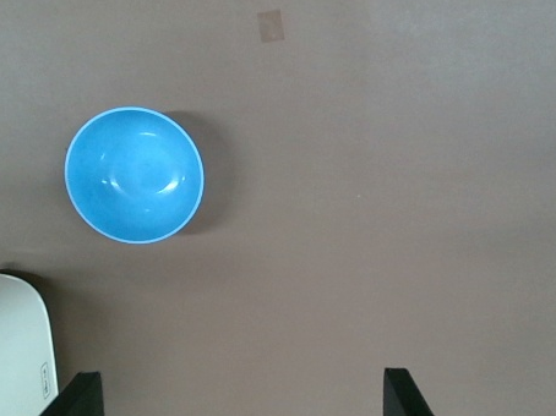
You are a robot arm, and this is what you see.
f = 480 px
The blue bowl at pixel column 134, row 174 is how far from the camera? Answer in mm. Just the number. 502
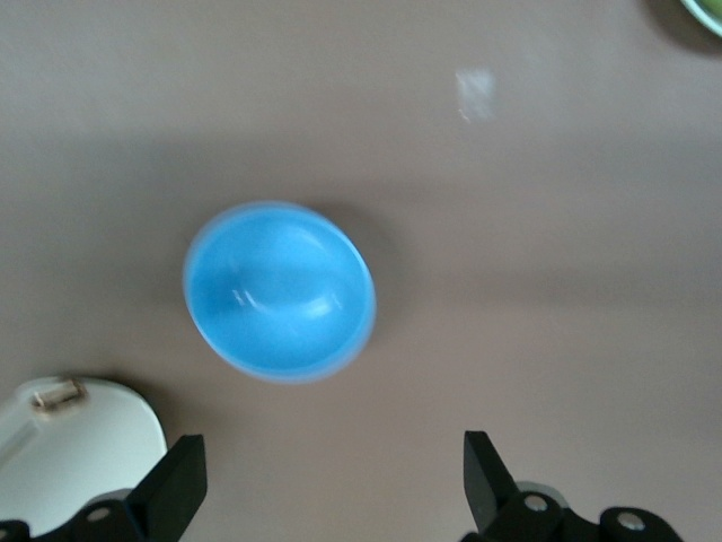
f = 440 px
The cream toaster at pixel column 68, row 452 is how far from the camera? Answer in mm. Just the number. 320
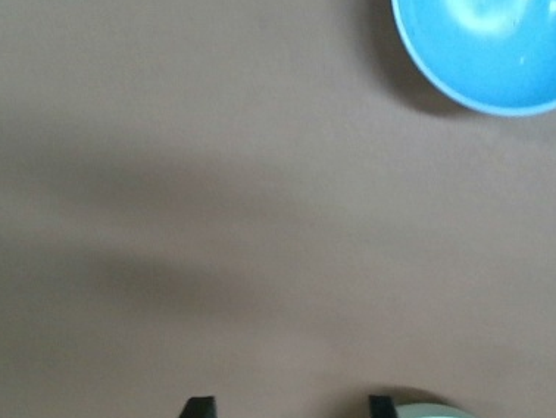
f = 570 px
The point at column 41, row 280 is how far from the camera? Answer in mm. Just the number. 363
